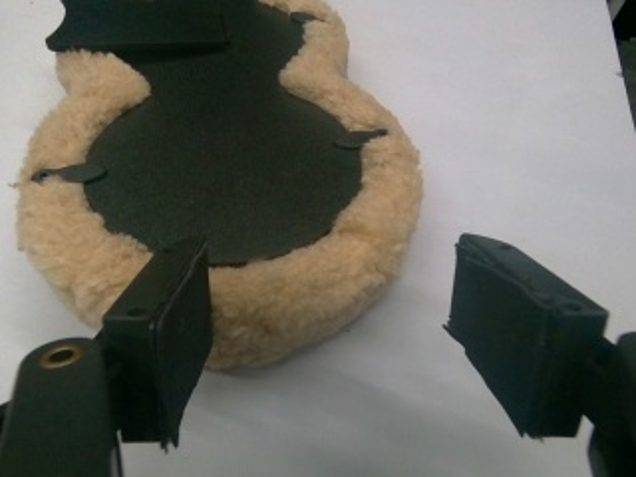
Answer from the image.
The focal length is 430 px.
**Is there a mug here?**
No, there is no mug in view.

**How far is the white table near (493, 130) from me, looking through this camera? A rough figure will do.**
22 cm.

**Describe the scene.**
A tan, fluffy item with a dark, flat panel on its visible side lies on a white surface. Small dark tabs overlap its fuzzy rim. Two dark gripper fingers reach in from the bottom of the view.

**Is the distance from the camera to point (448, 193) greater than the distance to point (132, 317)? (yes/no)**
Yes.

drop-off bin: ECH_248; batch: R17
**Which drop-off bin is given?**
ECH_248

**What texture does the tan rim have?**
It looks fluffy and fleecy, like curly wool.

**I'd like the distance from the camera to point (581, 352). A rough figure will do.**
7 cm.

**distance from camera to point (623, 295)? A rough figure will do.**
17 cm.

